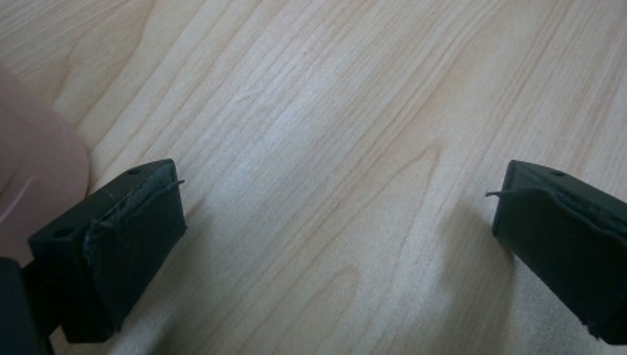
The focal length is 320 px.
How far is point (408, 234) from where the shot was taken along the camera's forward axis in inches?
3.82

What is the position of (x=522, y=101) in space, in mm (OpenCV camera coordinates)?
(76, -28, 115)

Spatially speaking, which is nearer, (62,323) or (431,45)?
(62,323)

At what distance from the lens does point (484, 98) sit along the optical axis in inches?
4.56

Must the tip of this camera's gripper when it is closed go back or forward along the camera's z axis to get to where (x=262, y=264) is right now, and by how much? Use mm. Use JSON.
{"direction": "back", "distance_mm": 18}

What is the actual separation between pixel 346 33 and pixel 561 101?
0.08 m

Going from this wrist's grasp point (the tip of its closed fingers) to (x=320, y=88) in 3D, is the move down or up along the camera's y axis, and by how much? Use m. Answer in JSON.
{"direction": "up", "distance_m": 0.035}

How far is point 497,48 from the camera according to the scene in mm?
125

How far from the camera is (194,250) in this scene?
3.73 inches

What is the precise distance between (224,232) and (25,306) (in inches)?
2.04

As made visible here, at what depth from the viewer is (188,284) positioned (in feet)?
0.30

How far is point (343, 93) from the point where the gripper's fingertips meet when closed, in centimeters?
3.2

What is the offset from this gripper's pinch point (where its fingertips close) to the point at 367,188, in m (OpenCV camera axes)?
(0.007, 0.001, -0.009)

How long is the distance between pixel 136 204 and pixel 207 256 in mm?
32

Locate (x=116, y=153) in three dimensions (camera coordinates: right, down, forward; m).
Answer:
(-0.066, -0.008, 0.107)

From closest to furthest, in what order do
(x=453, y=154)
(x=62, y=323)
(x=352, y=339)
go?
(x=62, y=323), (x=352, y=339), (x=453, y=154)

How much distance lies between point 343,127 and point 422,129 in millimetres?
27

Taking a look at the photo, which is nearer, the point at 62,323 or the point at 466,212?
the point at 62,323

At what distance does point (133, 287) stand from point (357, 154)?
7.2cm

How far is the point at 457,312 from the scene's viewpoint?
89mm

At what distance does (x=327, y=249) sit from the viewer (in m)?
0.10

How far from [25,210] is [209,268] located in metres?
0.04

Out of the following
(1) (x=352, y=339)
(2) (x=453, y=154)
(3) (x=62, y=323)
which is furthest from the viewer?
(2) (x=453, y=154)

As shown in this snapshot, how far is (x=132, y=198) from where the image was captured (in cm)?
6.7

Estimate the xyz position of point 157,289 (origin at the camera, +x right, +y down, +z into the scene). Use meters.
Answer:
(-0.044, 0.032, 0.091)

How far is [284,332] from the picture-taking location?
0.285ft

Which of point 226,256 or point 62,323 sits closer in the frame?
point 62,323
